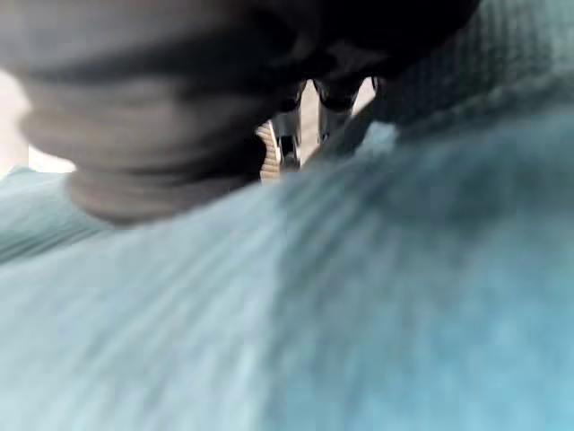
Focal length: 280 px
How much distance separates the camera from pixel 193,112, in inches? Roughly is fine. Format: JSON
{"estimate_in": 2}
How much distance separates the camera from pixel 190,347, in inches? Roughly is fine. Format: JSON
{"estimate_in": 2}
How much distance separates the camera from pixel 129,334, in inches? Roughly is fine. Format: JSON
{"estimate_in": 2}
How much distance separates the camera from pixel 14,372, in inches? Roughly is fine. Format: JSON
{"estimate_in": 2}
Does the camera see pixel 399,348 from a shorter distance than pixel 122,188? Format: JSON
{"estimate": true}
